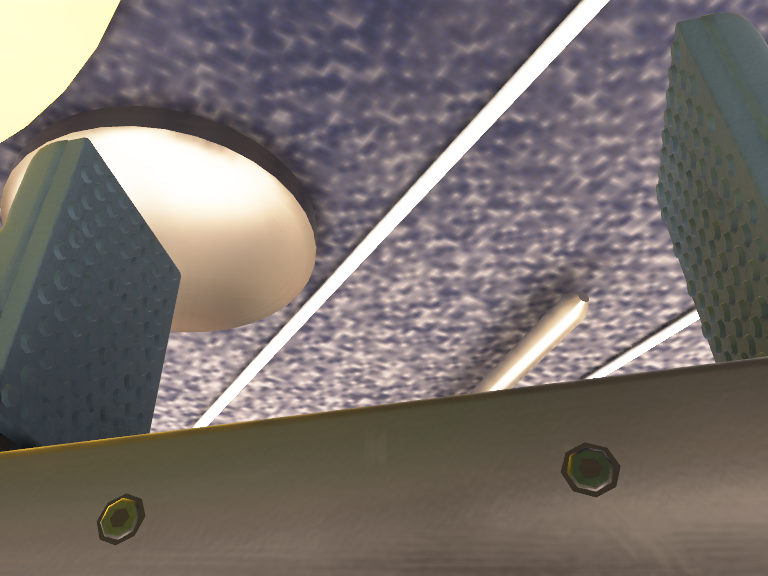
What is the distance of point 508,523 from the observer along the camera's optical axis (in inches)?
2.37

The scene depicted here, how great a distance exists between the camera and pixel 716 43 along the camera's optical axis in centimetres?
10.2

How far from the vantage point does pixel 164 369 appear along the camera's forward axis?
0.934ft

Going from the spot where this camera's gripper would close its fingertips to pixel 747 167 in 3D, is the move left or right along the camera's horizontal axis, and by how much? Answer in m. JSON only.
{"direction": "right", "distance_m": 0.043}

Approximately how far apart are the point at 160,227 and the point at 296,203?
0.131 ft

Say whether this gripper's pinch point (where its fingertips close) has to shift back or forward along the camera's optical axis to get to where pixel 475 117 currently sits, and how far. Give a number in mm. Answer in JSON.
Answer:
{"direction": "forward", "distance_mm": 59}

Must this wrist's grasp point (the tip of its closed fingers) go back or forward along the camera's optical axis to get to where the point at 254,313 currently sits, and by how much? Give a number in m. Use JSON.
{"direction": "forward", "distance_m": 0.111}

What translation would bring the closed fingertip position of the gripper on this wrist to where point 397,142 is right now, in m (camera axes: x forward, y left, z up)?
(0.068, -0.003, 0.018)

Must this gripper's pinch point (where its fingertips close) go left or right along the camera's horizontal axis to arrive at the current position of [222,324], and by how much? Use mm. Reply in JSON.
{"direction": "left", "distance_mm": 55}

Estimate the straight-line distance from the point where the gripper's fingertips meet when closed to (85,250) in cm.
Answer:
5.2

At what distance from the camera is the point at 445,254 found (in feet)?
0.77

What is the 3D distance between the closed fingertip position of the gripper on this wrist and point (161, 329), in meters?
0.05

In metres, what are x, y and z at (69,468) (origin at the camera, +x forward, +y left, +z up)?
(0.073, 0.032, -0.018)

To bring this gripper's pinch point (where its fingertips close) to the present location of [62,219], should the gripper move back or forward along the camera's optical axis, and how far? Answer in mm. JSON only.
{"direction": "back", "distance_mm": 18}

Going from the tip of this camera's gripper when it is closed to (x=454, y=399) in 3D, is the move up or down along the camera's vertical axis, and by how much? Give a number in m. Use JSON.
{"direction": "down", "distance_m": 0.032}

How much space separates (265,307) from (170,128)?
2.90 inches

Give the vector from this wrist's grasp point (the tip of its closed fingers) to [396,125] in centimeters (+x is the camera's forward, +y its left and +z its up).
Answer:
(6.4, -0.3, 2.2)

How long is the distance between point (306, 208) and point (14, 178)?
3.06 inches

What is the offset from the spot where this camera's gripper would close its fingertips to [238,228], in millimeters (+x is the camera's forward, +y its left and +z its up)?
(79, 42, -4)

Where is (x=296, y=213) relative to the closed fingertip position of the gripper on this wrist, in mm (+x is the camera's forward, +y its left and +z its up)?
(76, 25, 0)
